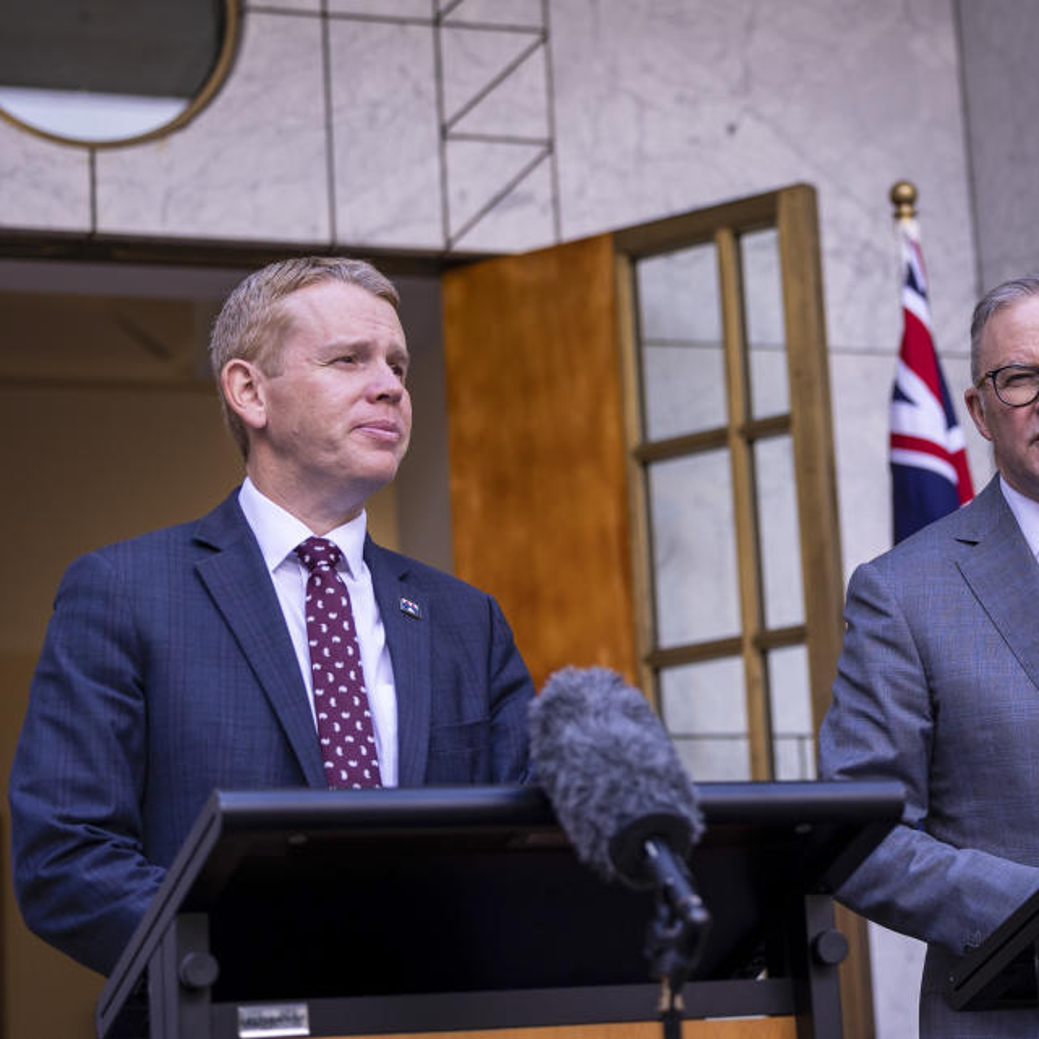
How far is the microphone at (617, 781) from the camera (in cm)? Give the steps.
Opposite edges: (554, 674), (701, 930)
Physical size parallel to the image plane ≈ 25.5 cm
Size in pixels = √((701 − 554)² + (930 − 674)²) = 295 px
Focal length ≈ 4070 px
Distance from the camera = focal length × physical size ÷ size in pixels = 4070 × 25.5 ÷ 295 = 351.8 cm
